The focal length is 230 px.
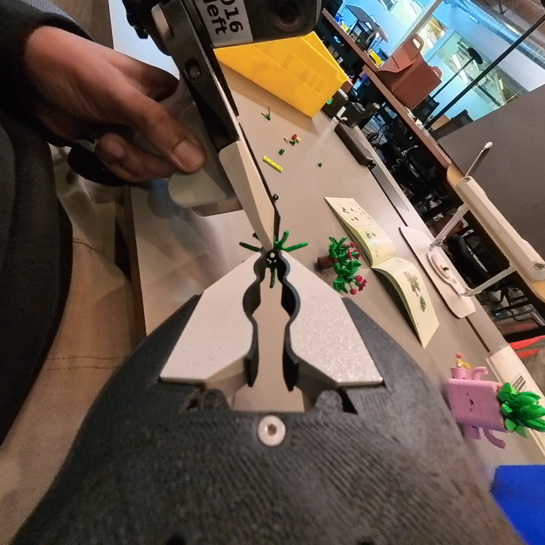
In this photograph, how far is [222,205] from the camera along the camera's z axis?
0.562 ft

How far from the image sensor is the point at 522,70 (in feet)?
13.972

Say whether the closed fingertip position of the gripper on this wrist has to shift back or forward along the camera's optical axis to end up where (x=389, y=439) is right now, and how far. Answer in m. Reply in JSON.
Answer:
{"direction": "back", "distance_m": 0.104}

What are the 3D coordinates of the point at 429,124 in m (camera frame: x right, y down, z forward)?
(1.858, -1.748, 2.704)

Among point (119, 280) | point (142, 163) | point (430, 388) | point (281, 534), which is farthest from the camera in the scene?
point (119, 280)

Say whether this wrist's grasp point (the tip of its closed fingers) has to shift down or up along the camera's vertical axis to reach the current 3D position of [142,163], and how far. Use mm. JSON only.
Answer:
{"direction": "up", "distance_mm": 60}

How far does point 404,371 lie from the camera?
66 mm

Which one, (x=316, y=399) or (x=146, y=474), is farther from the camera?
(x=316, y=399)

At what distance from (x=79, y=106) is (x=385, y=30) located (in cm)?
737.9

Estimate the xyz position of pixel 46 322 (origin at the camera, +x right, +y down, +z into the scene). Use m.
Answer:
(-0.111, 0.025, 0.112)

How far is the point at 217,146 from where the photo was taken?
12.6cm

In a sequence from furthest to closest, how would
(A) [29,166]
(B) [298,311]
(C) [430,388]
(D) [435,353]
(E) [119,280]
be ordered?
(D) [435,353], (E) [119,280], (A) [29,166], (B) [298,311], (C) [430,388]

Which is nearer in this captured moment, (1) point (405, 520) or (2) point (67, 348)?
(1) point (405, 520)

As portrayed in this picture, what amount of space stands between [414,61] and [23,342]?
2.631 meters

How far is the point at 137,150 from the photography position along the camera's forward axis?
0.152 m

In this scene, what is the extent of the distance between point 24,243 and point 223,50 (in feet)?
1.541

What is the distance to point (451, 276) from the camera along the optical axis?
53.2 centimetres

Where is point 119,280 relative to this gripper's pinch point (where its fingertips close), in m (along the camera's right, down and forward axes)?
(-0.120, 0.021, 0.027)

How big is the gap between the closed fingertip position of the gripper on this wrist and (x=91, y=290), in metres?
0.130

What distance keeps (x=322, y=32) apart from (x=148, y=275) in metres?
3.293

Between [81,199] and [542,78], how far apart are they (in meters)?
7.209

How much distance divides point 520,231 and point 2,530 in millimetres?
609

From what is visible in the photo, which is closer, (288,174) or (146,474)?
(146,474)

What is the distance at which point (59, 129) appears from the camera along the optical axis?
0.150 metres

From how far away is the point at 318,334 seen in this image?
7.7 cm

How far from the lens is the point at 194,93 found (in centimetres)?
12.2

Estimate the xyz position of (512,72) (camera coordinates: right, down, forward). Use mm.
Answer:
(4579, -3815, 4368)
